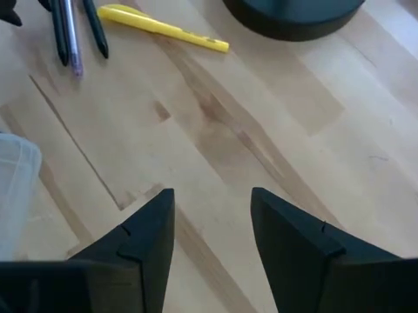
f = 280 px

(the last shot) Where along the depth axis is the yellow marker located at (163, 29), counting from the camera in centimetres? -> 27.8
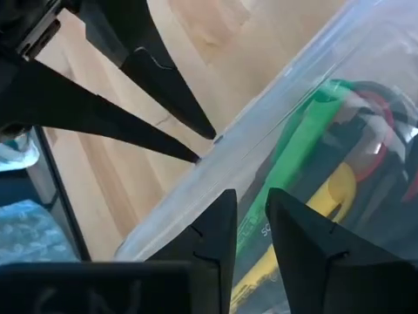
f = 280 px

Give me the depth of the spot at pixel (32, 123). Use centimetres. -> 9.8
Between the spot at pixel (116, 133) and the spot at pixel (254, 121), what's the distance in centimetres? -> 7.5
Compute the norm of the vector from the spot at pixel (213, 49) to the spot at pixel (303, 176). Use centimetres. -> 8.8
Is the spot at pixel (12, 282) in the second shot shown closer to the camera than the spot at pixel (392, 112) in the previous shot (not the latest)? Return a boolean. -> True
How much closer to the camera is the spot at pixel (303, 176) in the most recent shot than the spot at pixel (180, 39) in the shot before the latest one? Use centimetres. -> 13.7
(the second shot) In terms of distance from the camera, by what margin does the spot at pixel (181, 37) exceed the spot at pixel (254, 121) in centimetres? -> 2.4
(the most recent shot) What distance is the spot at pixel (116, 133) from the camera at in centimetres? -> 11.2
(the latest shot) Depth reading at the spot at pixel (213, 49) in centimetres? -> 16.5
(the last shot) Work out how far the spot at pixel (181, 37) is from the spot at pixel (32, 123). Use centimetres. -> 11.0
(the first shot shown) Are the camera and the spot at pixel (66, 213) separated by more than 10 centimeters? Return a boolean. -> True
